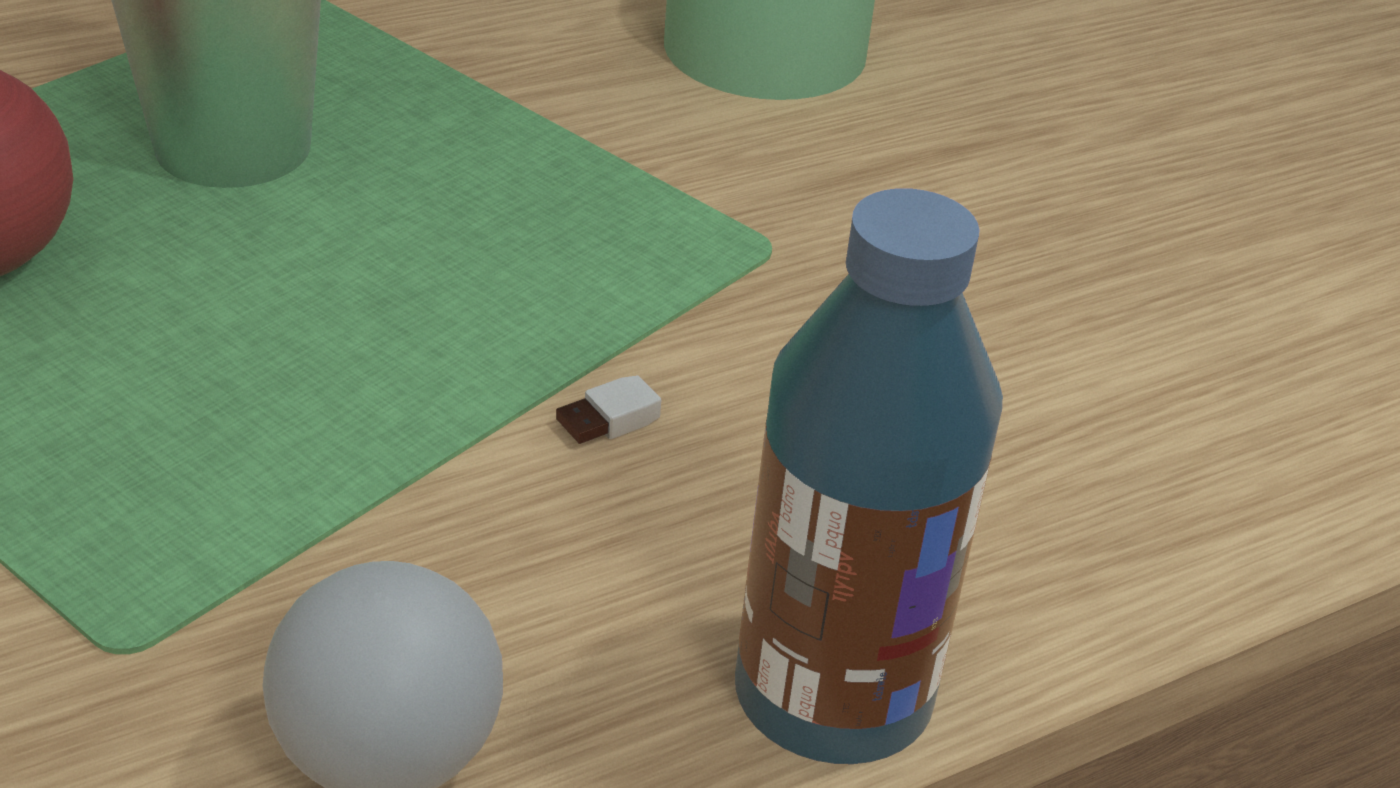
What distance separates the bottle at 869,490 from the spot at 447,680?
Estimated: 115 mm.
Of the plug at 611,410 and the bottle at 869,490, which one is farther from the camera?
The plug is the more distant one.
For this image, determine the depth of the ball at 383,678.
I'd estimate 449 mm.
How much distance separates the camera from the spot at 1030,436?
Around 625 mm.
what is distance of the spot at 447,680 to the camera
The depth is 456 mm.
